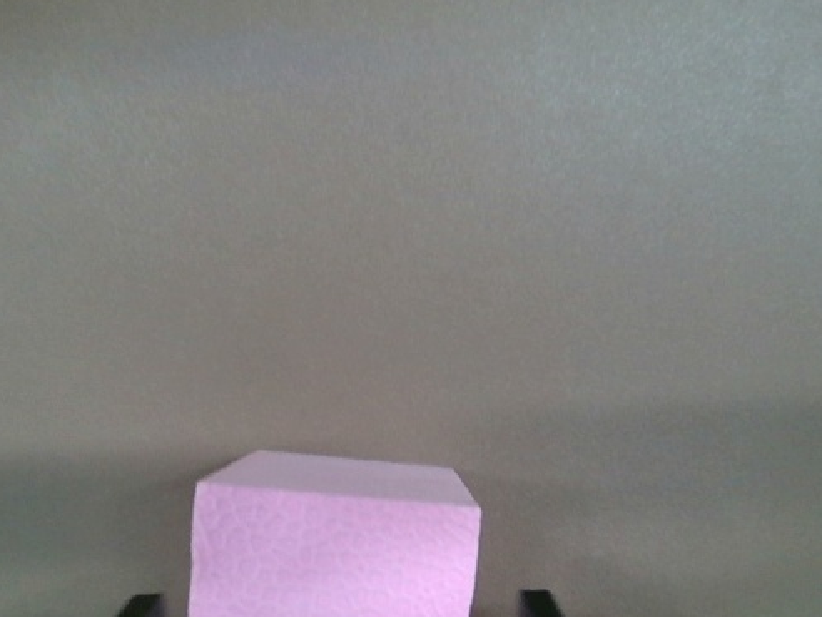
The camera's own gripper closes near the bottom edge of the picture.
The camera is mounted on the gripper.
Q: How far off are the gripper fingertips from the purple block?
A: The fingertips are 3.3 cm from the purple block.
